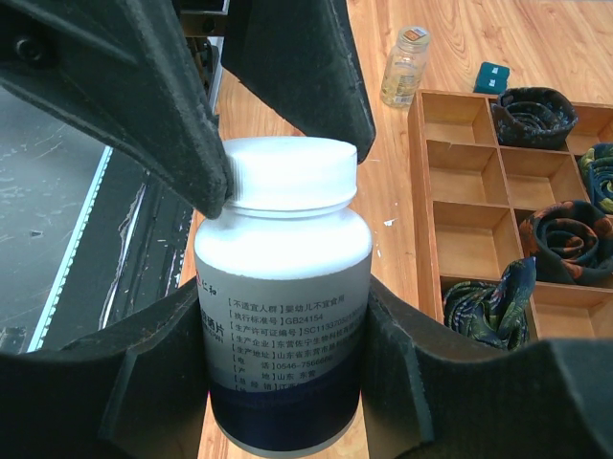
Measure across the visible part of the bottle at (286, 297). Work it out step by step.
True size: about 4.5 cm
Edge pixels: (199, 297), (367, 297)
Apparent size = 367 - 199 = 168 px
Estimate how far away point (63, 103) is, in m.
0.093
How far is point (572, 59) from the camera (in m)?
0.582
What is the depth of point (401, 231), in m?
0.421
